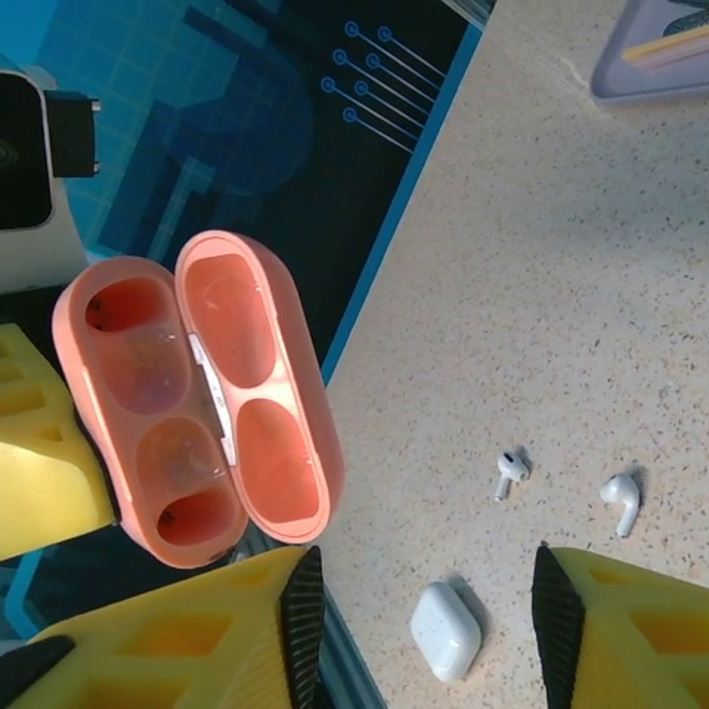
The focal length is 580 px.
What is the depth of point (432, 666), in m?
0.367
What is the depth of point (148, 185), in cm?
65.7
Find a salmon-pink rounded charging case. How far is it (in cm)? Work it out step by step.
Pixel: (191, 368)
Edge pixels: (91, 432), (318, 369)
Size in the image = sqrt((318 - 91)**2 + (432 - 369)**2) = 236 px
Actual size ~ 4.6 cm
Depth = focal length * actual size / size in the image = 580 * 4.6 / 236 = 11.3 cm
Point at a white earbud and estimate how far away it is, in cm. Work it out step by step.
Pixel: (621, 488)
Edge pixels: (613, 478), (633, 524)
Size in the image = sqrt((633 - 613)**2 + (524 - 478)**2) = 50 px
Actual size ~ 2.6 cm
Depth = focal length * actual size / size in the image = 580 * 2.6 / 50 = 30.2 cm
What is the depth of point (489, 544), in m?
0.386
